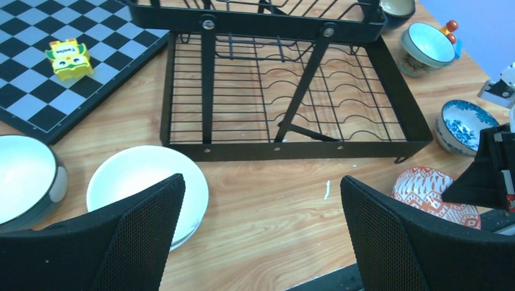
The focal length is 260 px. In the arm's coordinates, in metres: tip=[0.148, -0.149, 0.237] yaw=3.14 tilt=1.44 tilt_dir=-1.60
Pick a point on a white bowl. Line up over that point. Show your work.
White bowl: pixel (33, 170)
Where the gripper would land: (230, 255)
Error right in the picture ≈ -0.258 m
Error up in the picture ≈ 0.083 m
Picture right, in the arm's axes = (cos(yaw), sin(yaw)) = (cos(3.14), sin(3.14)) = (-1.000, 0.002)
Picture up, in the arm's axes = (-sin(yaw), cos(yaw)) = (-0.002, -1.000)
Move = error right × picture right + error up × picture up = -0.258 × (-1.000, 0.002) + 0.083 × (-0.002, -1.000) = (0.258, -0.084) m
Target = tip + move = (0.148, -0.149) + (0.258, -0.084) = (0.406, -0.233) m
Distance to move = √(0.258² + (-0.084)²) = 0.271 m
Lined up already (within 0.02 m)? 0.271 ≥ 0.02, so no
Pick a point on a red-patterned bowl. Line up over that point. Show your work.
Red-patterned bowl: pixel (421, 185)
Where the gripper would land: (230, 255)
Error right in the picture ≈ 0.268 m
Error up in the picture ≈ 0.099 m
Picture right, in the arm's axes = (cos(yaw), sin(yaw)) = (cos(3.14), sin(3.14)) = (-1.000, 0.002)
Picture up, in the arm's axes = (-sin(yaw), cos(yaw)) = (-0.002, -1.000)
Move = error right × picture right + error up × picture up = 0.268 × (-1.000, 0.002) + 0.099 × (-0.002, -1.000) = (-0.268, -0.098) m
Target = tip + move = (0.148, -0.149) + (-0.268, -0.098) = (-0.120, -0.247) m
Distance to move = √((-0.268)² + (-0.098)²) = 0.285 m
Lined up already (within 0.02 m)? 0.285 ≥ 0.02, so no
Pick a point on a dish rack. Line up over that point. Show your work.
Dish rack: pixel (286, 89)
Where the gripper would land: (230, 255)
Error right in the picture ≈ 0.082 m
Error up in the picture ≈ 0.300 m
Picture right, in the arm's axes = (cos(yaw), sin(yaw)) = (cos(3.14), sin(3.14)) = (-1.000, 0.002)
Picture up, in the arm's axes = (-sin(yaw), cos(yaw)) = (-0.002, -1.000)
Move = error right × picture right + error up × picture up = 0.082 × (-1.000, 0.002) + 0.300 × (-0.002, -1.000) = (-0.083, -0.300) m
Target = tip + move = (0.148, -0.149) + (-0.083, -0.300) = (0.065, -0.449) m
Distance to move = √((-0.083)² + (-0.300)²) = 0.311 m
Lined up already (within 0.02 m)? 0.311 ≥ 0.02, so no
